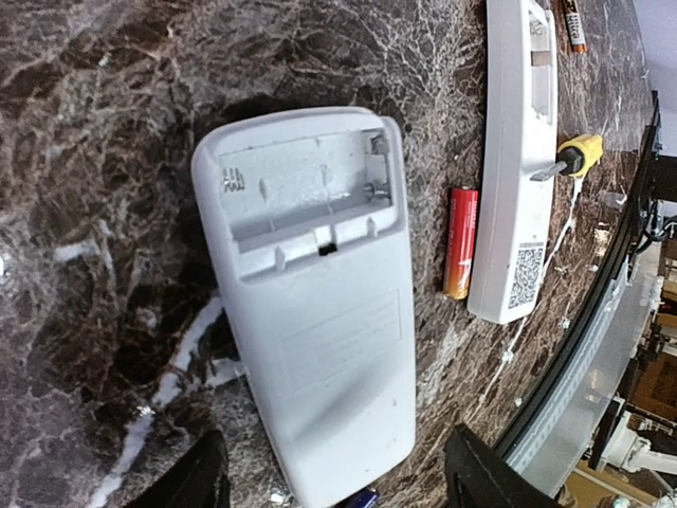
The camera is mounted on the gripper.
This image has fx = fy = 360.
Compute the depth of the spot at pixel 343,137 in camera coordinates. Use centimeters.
8.9 centimeters
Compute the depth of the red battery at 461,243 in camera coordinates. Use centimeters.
13.3 centimeters
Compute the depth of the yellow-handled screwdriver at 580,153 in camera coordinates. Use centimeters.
14.7 centimeters
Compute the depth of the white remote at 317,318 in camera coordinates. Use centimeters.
8.9 centimeters
